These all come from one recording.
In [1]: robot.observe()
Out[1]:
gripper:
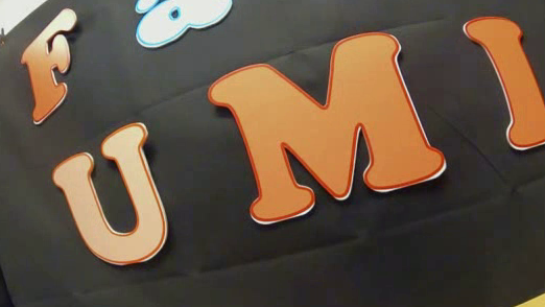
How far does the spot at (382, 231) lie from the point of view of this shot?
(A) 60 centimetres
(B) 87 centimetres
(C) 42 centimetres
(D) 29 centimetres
A

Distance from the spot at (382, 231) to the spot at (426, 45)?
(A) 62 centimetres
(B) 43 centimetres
B

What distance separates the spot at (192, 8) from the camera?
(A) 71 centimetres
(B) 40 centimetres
A

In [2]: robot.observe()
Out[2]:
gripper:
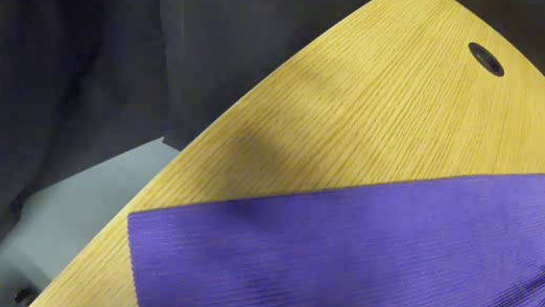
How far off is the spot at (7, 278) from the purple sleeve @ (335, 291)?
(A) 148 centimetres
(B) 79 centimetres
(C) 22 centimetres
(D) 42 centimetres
B

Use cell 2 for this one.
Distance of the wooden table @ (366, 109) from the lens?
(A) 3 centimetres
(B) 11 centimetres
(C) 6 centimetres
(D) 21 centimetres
D

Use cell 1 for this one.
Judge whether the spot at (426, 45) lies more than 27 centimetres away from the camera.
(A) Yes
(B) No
A

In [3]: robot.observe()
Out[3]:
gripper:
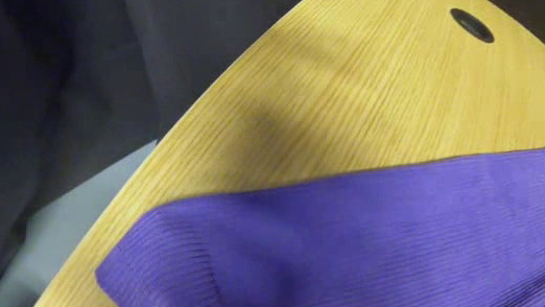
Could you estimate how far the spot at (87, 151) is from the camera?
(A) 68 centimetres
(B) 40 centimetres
A

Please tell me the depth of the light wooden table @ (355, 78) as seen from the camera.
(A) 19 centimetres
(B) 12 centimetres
A

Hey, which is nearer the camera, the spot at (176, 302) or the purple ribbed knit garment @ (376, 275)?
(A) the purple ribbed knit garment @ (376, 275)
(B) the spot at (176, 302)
B

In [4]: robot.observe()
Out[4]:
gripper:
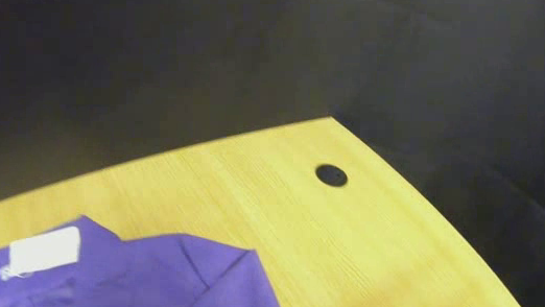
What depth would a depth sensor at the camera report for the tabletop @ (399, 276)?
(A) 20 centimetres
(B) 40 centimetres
B

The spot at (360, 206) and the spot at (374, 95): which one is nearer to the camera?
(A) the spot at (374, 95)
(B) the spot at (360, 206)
B

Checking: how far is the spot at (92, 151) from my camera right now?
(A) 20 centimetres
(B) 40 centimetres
B

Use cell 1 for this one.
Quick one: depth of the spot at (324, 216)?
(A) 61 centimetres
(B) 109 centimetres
A

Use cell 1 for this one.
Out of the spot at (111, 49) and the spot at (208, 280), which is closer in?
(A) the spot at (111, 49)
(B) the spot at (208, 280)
B

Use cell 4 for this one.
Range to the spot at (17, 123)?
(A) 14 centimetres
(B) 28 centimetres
B

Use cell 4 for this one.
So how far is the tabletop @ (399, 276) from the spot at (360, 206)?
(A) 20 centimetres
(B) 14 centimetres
B

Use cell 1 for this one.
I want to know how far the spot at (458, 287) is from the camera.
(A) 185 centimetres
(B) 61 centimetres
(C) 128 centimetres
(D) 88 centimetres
B

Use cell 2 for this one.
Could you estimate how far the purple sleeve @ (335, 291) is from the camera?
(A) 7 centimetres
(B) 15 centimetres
B

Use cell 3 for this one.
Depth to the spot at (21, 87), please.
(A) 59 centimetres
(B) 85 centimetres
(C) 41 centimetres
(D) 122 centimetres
C

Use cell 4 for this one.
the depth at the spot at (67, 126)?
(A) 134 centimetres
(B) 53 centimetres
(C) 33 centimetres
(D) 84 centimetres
C

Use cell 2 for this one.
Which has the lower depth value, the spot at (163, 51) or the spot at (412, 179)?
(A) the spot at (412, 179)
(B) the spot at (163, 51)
A

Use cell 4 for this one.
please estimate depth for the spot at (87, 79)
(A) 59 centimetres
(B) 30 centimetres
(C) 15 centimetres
B

